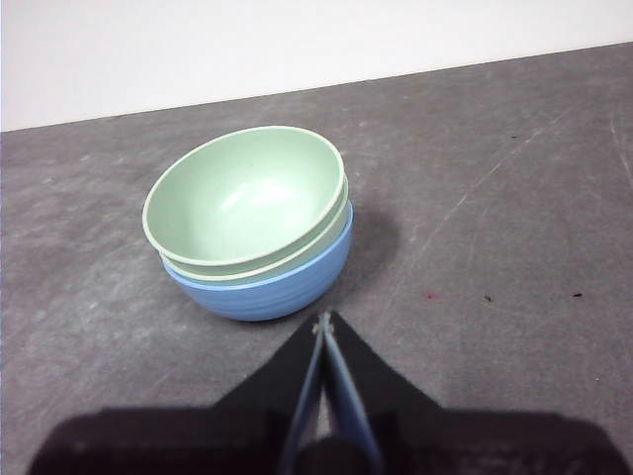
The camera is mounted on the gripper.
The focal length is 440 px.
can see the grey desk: yes
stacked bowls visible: yes
